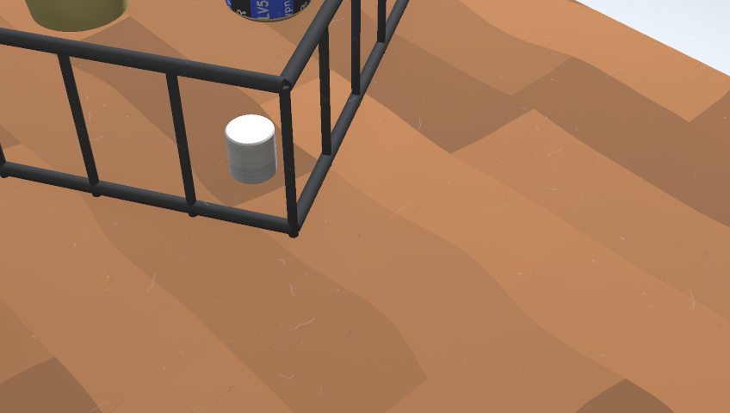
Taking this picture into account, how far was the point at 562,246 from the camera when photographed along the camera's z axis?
17.57 inches

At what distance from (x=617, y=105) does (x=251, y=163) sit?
0.20 metres

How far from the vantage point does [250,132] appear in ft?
1.52

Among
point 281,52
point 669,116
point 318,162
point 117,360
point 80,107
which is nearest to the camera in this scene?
point 117,360

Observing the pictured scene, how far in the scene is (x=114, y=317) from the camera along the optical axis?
414 mm

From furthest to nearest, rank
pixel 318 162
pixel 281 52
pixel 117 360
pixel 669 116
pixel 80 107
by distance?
pixel 281 52 → pixel 669 116 → pixel 318 162 → pixel 80 107 → pixel 117 360

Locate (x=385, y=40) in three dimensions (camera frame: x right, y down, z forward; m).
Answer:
(0.011, -0.095, 0.553)

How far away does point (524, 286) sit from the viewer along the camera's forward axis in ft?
1.40

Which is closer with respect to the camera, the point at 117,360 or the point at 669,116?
the point at 117,360

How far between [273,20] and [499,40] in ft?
0.44

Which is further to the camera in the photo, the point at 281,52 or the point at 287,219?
the point at 281,52

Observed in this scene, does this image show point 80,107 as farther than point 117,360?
Yes

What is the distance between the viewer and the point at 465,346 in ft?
1.32

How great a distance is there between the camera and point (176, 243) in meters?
0.45

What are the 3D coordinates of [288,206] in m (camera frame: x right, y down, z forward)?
(-0.034, 0.000, 0.436)

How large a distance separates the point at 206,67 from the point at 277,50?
0.552 feet

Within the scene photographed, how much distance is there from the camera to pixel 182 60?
0.40 meters

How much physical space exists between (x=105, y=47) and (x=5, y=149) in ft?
0.40

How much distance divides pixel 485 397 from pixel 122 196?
196 mm

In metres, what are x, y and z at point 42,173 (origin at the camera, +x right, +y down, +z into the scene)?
(-0.155, -0.016, 0.469)

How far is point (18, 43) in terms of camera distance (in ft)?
1.36

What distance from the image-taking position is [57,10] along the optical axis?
22.10 inches

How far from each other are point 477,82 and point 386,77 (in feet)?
0.16
